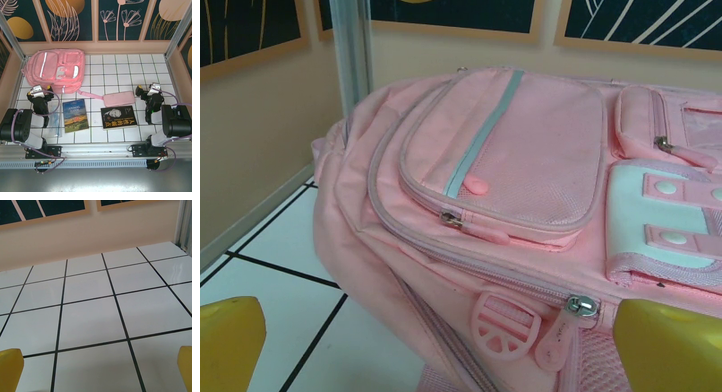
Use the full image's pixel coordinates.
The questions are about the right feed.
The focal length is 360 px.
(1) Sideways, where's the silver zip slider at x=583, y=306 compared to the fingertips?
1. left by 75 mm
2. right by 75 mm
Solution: 2. right by 75 mm
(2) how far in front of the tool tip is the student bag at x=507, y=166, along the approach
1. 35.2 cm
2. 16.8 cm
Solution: 2. 16.8 cm
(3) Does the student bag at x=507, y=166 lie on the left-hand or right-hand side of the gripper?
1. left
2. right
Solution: 2. right
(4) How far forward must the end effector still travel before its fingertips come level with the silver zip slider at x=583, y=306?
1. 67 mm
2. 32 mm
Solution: 1. 67 mm
